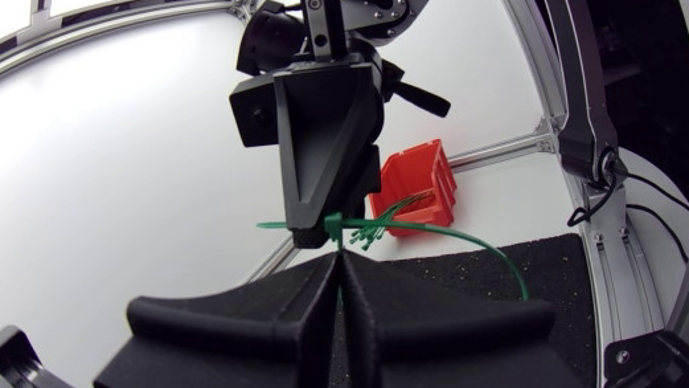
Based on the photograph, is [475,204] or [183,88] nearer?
[475,204]

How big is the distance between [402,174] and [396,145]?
155 mm

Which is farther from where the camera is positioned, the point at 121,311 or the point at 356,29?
the point at 121,311

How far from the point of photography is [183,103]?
659mm

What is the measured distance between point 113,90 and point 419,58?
76.4 centimetres

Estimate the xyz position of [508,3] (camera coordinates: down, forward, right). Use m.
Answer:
(-0.420, 0.498, 0.373)

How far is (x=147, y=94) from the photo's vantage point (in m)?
0.58

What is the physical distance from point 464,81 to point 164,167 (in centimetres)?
76.3

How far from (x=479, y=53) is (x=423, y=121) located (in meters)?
0.25

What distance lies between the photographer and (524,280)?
34.4 cm

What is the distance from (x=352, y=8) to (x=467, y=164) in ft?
2.12

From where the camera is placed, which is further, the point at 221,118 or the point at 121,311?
the point at 221,118

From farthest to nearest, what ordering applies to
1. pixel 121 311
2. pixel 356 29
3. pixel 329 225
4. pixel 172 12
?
pixel 172 12 > pixel 121 311 > pixel 356 29 > pixel 329 225

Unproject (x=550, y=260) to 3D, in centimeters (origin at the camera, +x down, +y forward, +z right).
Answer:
(9.7, 34.1, 28.8)

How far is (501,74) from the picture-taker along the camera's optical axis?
627mm

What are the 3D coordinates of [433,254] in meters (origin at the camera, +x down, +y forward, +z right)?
(0.112, 0.524, 0.161)

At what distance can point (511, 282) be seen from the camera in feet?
1.16

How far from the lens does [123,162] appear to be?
52.1 centimetres

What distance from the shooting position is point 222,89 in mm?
764

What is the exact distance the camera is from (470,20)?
594mm

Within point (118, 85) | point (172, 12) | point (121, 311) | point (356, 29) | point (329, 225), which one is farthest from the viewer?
point (172, 12)

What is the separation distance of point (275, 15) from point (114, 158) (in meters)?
0.54

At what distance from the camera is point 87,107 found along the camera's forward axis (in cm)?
45.3
